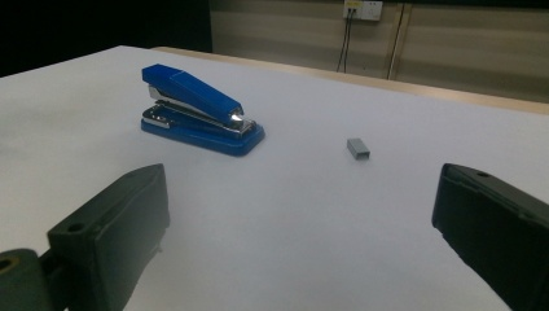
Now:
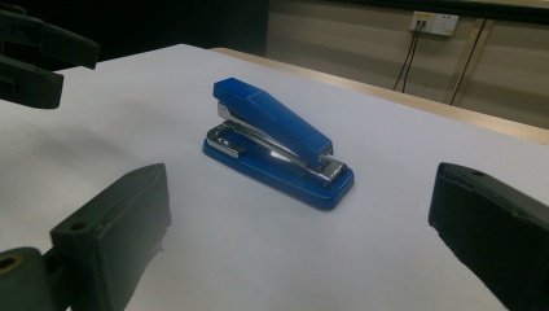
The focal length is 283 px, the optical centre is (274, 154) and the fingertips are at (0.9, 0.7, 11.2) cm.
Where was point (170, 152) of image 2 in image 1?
[112, 133]
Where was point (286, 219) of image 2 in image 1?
[208, 166]
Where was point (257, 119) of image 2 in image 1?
[180, 94]
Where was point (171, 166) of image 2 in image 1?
[113, 143]
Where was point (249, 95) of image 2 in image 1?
[171, 75]
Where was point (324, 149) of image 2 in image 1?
[233, 110]
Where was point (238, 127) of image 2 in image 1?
[168, 104]
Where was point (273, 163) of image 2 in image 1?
[198, 128]
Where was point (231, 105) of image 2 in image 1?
[159, 86]
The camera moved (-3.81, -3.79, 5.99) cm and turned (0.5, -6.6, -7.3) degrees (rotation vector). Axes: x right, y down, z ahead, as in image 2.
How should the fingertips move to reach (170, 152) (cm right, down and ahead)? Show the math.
Match in image 1: (112, 133)
Lens distortion: small
With the camera's turn undone = (112, 133) rotated by (-0.5, 6.6, 7.3) degrees = (156, 119)
Shift in y = 119 - 152 = -33 px
Pixels from centre = 119 - 154 = -35 px
Depth = (focal length · move down - pixels from centre · move ahead) / shift = (283 · (-3.79) - (-35) · 5.99) / (-33) = (-1072.57 - (-209.65)) / (-33) = -862.92 / (-33) = 26.1 cm
Right of the camera = (x - centre x) · depth / focal length = (170 - 274) · 26.1 / 283 = -9.6 cm
Down from the camera = (y - centre y) · depth / focal length = (152 - 154) · 26.1 / 283 = -0.2 cm
Offset = (right, down, depth) - fingertips = (-9.6, -0.2, 26.1) - (0.9, 0.7, 11.2) = (-10.5, -0.9, 14.9) cm
Between the fingers? no
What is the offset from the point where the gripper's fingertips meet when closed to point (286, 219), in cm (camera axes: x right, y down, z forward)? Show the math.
Match in image 1: (208, 166)
Lens distortion: small
With the camera's turn undone = (208, 166) rotated by (-0.5, 6.6, 7.3) degrees = (240, 162)
Shift in y = 162 - 219 = -57 px
Pixels from centre = 162 - 154 = 8 px
Depth = (focal length · move down - pixels from centre · move ahead) / shift = (283 · (-3.79) - 8 · 5.99) / (-57) = (-1072.57 - 47.92) / (-57) = -1120.49 / (-57) = 19.7 cm
Right of the camera = (x - centre x) · depth / focal length = (286 - 274) · 19.7 / 283 = 0.8 cm
Down from the camera = (y - centre y) · depth / focal length = (219 - 154) · 19.7 / 283 = 4.5 cm
Offset = (right, down, depth) - fingertips = (0.8, 4.5, 19.7) - (0.9, 0.7, 11.2) = (-0.1, 3.8, 8.5) cm
Between the fingers? no
